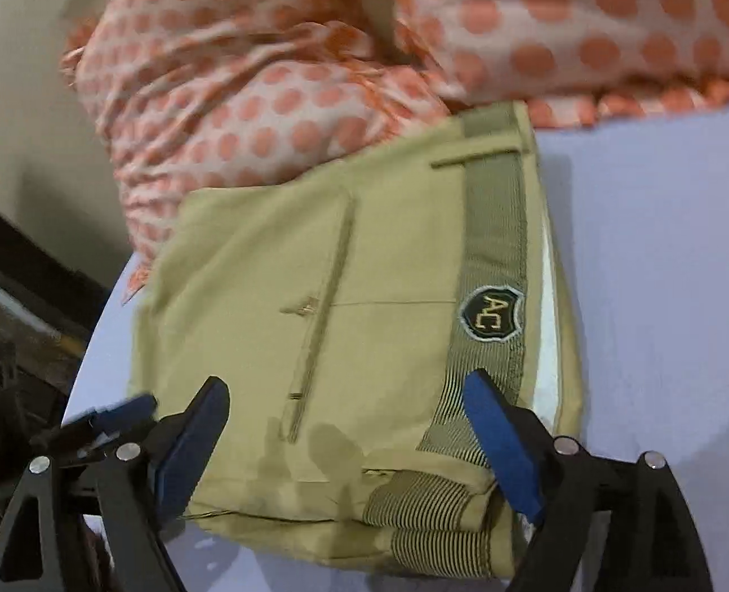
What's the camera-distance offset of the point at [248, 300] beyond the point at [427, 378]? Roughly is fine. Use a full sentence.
Subtracting the depth of the point at [427, 378] from that of the point at [248, 300] gives 9 cm.
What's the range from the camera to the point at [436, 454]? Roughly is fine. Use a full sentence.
From the lens, the point at [436, 454] is about 10 cm away.
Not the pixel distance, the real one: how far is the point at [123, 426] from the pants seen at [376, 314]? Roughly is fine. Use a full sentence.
The straight-line distance between the point at [123, 426] and the pants seen at [376, 314] is 21 cm.
